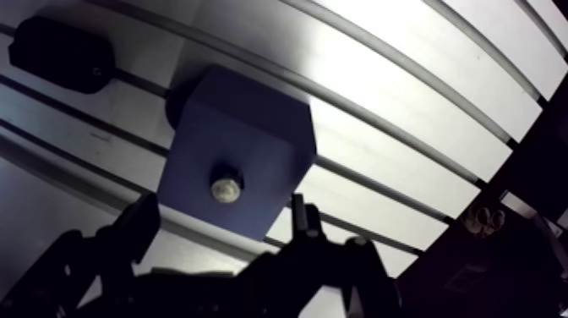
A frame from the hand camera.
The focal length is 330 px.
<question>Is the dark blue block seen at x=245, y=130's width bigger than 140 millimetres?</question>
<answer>No.</answer>
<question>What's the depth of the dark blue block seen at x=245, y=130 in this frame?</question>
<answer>166 millimetres.</answer>
